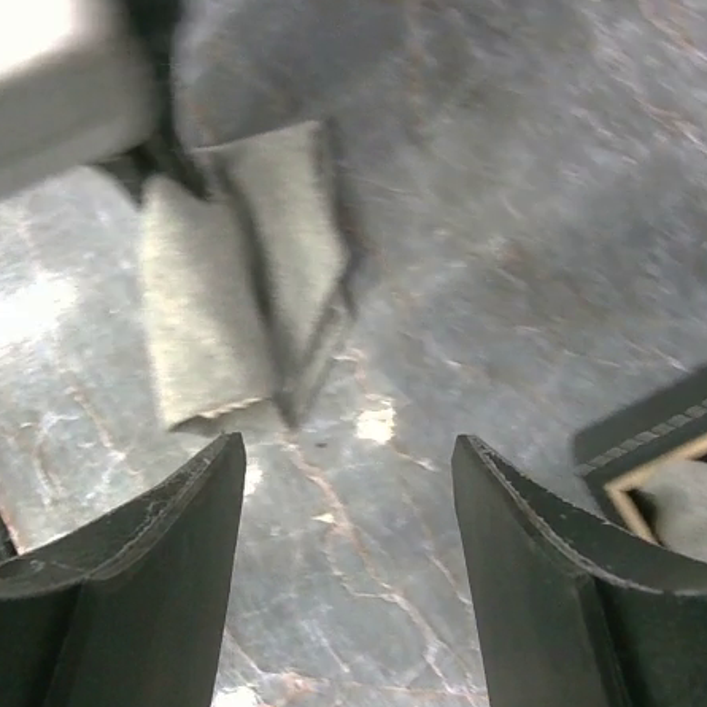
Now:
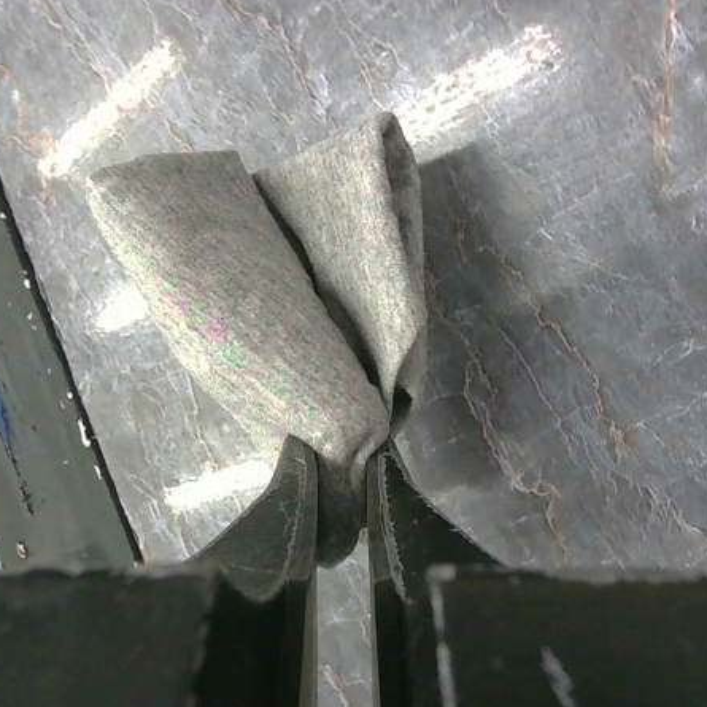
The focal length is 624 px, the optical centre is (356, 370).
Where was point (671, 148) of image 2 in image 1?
[418, 102]
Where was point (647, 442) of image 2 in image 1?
[421, 305]
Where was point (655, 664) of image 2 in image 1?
on the gripper
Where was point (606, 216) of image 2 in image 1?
[382, 149]
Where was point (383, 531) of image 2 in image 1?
on the gripper
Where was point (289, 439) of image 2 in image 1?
moved
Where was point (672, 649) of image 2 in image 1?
on the gripper
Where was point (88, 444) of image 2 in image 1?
out of view
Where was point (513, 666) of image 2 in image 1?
on the gripper
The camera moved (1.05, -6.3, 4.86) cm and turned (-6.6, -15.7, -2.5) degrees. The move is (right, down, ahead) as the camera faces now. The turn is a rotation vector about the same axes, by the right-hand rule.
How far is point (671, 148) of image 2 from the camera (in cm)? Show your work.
In image 1: (418, 102)
Lens distortion: small
With the camera's turn undone = (418, 102) rotated by (6.6, 15.7, 2.5) degrees = (626, -5)
Parallax in y = -5 - 148 = -153 px
Pixels from centre = -5 - 370 = -375 px
Depth = (focal length * move down - pixels from centre * move ahead) / parallax = (624 * (-6.3) - (-375) * 4.86) / (-153) = (-3931.2 - (-1822.5)) / (-153) = -2108.7 / (-153) = 13.8 cm
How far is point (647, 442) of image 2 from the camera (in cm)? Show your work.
In image 1: (421, 305)
Lens distortion: small
With the camera's turn undone = (421, 305) rotated by (6.6, 15.7, 2.5) degrees = (612, 230)
Parallax in y = 230 - 442 = -212 px
Pixels from centre = 230 - 370 = -140 px
Depth = (focal length * move down - pixels from centre * move ahead) / parallax = (624 * (-6.3) - (-140) * 4.86) / (-212) = (-3931.2 - (-680.4)) / (-212) = -3250.8 / (-212) = 15.3 cm
